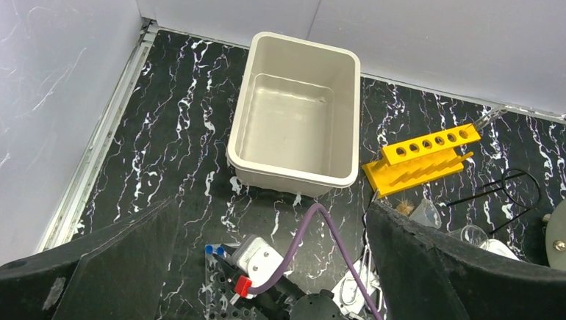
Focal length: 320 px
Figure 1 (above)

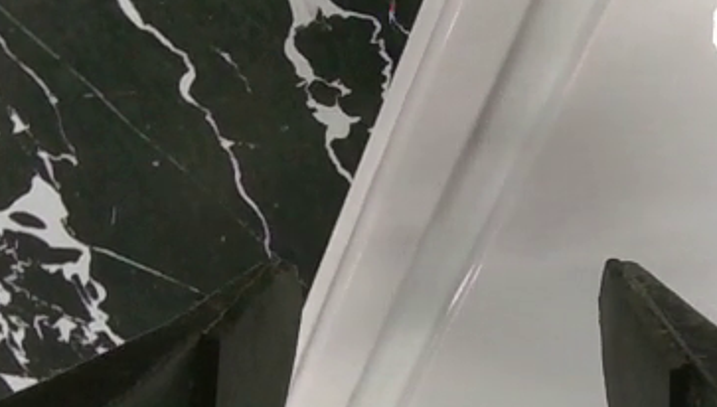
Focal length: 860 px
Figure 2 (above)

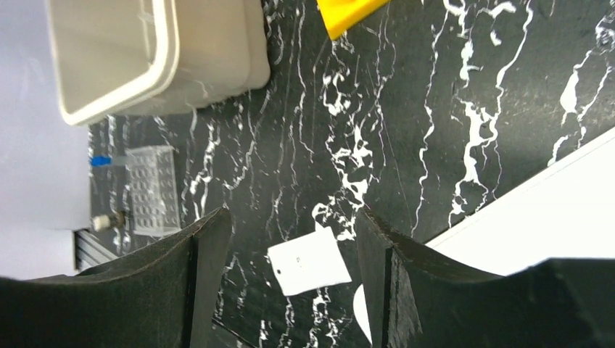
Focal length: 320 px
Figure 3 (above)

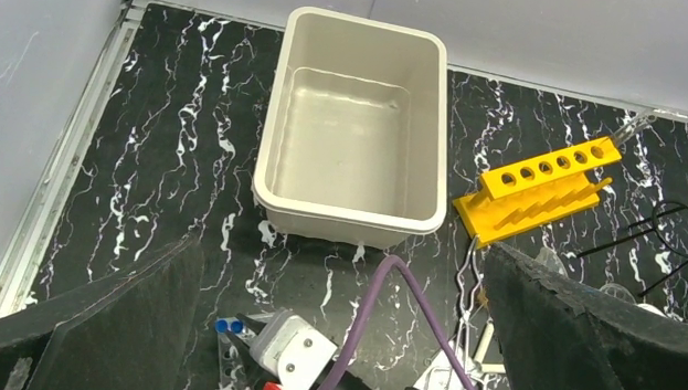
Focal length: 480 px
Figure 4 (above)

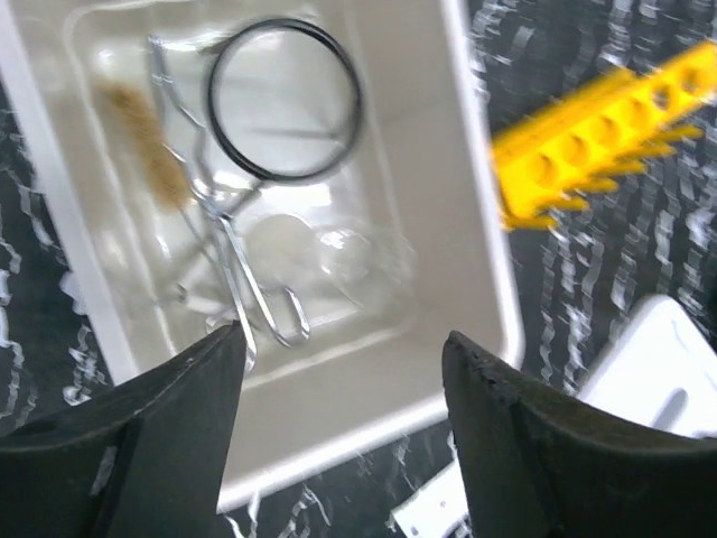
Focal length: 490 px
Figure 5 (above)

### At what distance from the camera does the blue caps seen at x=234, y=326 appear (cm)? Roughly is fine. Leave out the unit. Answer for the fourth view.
47

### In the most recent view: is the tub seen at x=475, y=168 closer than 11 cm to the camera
No.

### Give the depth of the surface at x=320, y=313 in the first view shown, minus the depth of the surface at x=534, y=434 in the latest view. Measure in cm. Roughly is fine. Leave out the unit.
27

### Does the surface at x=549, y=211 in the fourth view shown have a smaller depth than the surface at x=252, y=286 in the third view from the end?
No.

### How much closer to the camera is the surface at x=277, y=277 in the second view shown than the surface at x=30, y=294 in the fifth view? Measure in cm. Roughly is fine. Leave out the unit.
18

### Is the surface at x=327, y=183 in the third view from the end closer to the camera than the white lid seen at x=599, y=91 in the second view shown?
No.

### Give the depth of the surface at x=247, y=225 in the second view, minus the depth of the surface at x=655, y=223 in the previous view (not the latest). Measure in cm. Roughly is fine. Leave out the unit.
-53

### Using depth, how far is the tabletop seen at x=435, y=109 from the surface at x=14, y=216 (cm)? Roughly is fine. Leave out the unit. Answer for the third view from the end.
79

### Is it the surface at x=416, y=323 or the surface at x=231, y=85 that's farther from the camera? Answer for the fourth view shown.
surface at x=231, y=85

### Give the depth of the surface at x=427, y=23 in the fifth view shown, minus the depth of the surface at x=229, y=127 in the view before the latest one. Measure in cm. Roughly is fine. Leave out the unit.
-42

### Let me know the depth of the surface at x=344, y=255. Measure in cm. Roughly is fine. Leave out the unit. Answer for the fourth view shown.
64

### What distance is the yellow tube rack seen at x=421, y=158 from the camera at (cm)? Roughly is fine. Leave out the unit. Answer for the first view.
65

